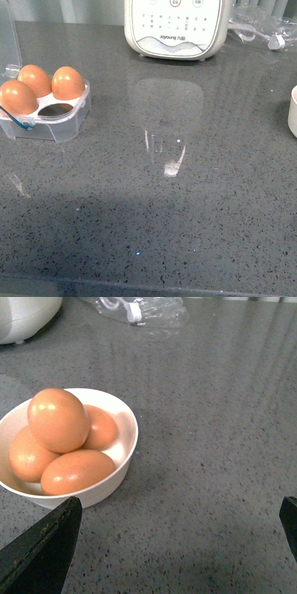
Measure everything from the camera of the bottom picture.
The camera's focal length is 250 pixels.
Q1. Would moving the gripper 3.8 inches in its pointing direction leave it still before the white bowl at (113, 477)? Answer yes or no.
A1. no

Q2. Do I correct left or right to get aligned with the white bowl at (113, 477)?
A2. left

